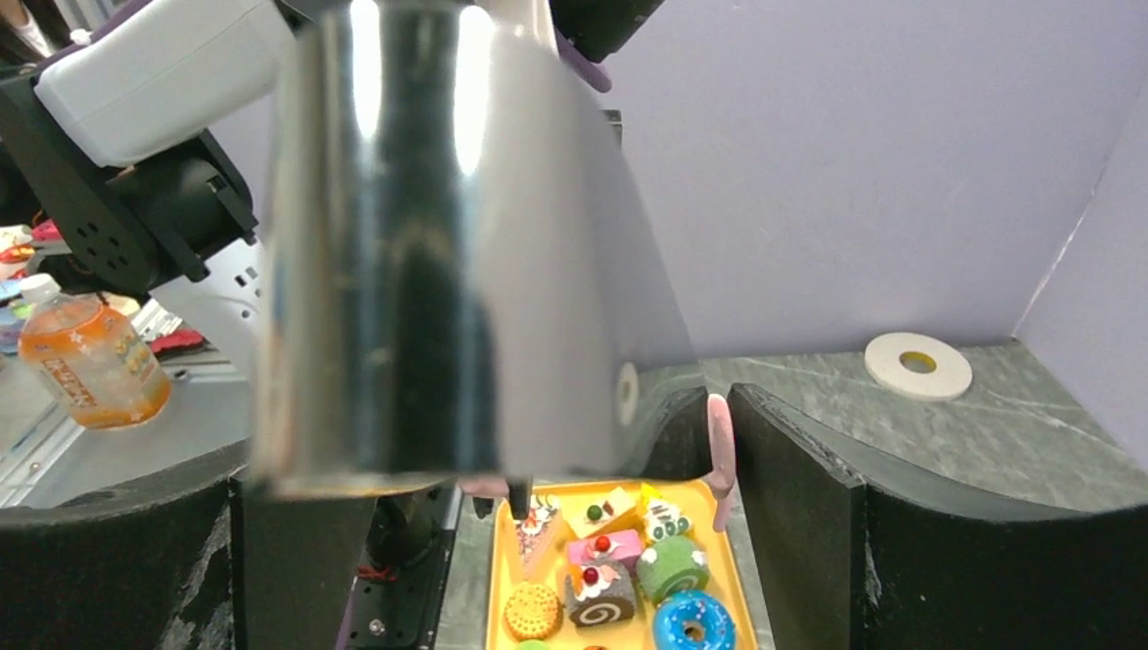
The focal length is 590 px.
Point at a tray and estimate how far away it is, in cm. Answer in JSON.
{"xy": [687, 500], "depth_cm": 59.8}
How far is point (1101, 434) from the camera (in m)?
0.64
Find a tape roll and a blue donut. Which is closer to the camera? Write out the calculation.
Tape roll: pixel (914, 364), depth ≈ 73.6 cm
Blue donut: pixel (691, 612), depth ≈ 47.8 cm
Depths: 47.8 < 73.6
Closer: blue donut
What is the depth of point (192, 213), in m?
0.37
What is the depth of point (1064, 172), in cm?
65.6
